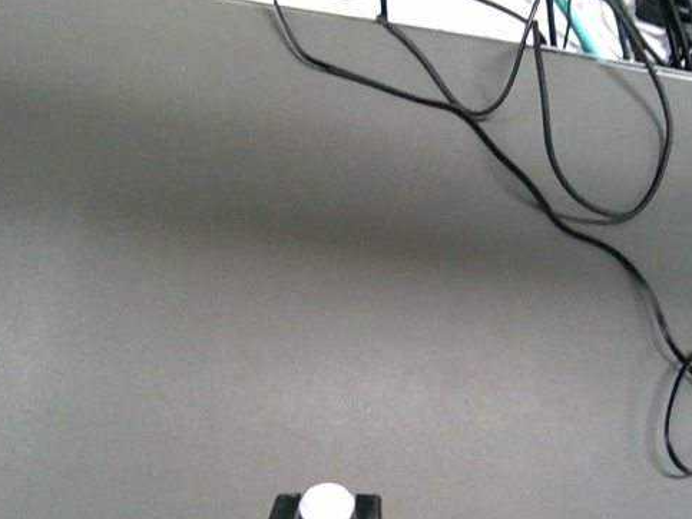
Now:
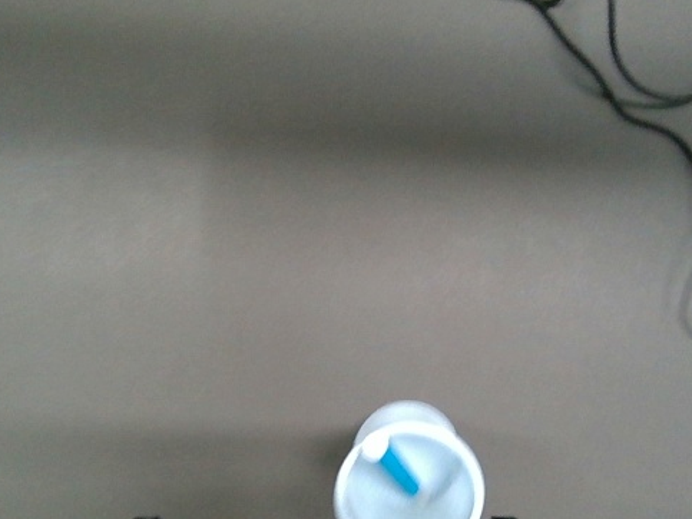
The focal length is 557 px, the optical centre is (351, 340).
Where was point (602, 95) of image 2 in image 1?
[539, 207]
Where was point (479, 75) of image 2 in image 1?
[408, 175]
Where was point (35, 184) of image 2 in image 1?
out of view
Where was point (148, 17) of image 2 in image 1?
[35, 81]
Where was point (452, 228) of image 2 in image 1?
[378, 334]
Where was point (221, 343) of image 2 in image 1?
[58, 469]
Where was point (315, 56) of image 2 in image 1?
[227, 139]
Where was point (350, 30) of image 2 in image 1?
[268, 119]
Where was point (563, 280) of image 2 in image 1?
[512, 402]
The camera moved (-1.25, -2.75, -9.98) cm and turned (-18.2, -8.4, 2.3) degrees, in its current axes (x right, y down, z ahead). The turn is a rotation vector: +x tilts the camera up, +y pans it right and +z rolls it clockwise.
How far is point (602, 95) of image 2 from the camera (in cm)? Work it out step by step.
In image 1: (539, 207)
Lens distortion: small
Corrected for the turn = (539, 207) rotated by (18.2, 8.4, -2.3) degrees = (663, -33)
Disparity in y = -33 − 95 = -128 px
Pixels from centre = -33 − 340 = -373 px
Depth = (focal length × move down − pixels from centre × move ahead) / disparity = (557 × (-2.75) − (-373) × (-9.98)) / (-128) = (-1531.75 − 3722.54) / (-128) = -5254.29 / (-128) = 41.0 cm
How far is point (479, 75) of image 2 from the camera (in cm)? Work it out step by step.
In image 1: (408, 175)
Lens distortion: small
Corrected for the turn = (408, 175) rotated by (18.2, 8.4, -2.3) degrees = (498, -59)
Disparity in y = -59 − 75 = -134 px
Pixels from centre = -59 − 340 = -399 px
Depth = (focal length × move down − pixels from centre × move ahead) / disparity = (557 × (-2.75) − (-399) × (-9.98)) / (-134) = (-1531.75 − 3982.02) / (-134) = -5513.77 / (-134) = 41.1 cm
